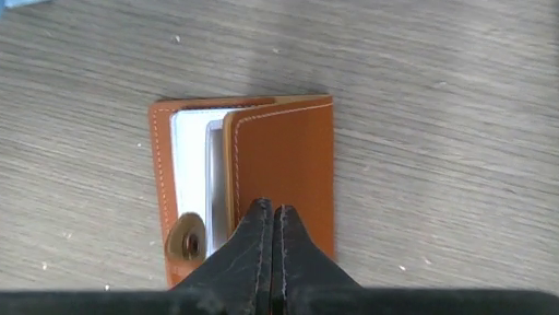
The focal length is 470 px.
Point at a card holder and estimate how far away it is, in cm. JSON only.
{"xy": [285, 154], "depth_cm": 16.8}
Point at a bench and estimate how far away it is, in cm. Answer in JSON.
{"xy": [14, 171], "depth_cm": 23.4}
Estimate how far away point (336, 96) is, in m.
0.209
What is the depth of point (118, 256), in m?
0.238
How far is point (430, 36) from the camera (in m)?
0.199
